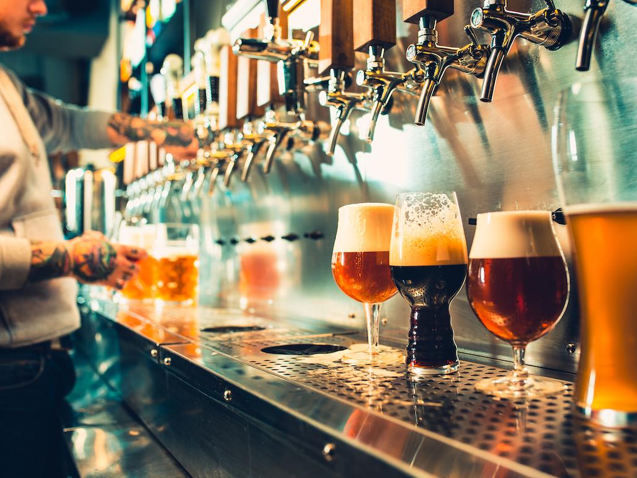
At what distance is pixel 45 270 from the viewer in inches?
59.4

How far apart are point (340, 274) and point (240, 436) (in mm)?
315

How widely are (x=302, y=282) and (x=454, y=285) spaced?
37.1 inches

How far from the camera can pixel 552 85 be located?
956mm

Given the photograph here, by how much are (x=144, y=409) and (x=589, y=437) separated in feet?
3.66

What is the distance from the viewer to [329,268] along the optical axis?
163cm

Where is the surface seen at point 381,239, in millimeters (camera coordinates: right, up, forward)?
(105, -1, 989)

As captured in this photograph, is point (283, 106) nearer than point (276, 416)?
No

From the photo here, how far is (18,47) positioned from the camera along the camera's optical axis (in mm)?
1905

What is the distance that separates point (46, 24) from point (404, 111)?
5249 millimetres

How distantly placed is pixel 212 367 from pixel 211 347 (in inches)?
8.9

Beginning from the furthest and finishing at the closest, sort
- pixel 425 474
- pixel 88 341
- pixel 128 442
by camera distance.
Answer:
pixel 88 341
pixel 128 442
pixel 425 474

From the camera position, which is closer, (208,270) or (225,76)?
(225,76)

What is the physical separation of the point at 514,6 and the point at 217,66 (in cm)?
131

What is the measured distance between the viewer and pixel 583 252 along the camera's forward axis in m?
0.60

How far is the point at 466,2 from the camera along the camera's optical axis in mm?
1143

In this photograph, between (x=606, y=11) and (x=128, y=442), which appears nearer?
(x=606, y=11)

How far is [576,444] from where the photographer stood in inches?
20.7

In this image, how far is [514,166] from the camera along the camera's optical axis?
1.02 metres

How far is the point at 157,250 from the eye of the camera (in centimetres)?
219

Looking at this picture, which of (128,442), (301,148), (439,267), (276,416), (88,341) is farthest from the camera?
(88,341)

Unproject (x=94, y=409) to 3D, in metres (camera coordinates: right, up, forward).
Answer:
(-0.63, -0.48, 1.68)

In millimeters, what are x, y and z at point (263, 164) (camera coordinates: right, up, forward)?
(-185, 252, 2028)
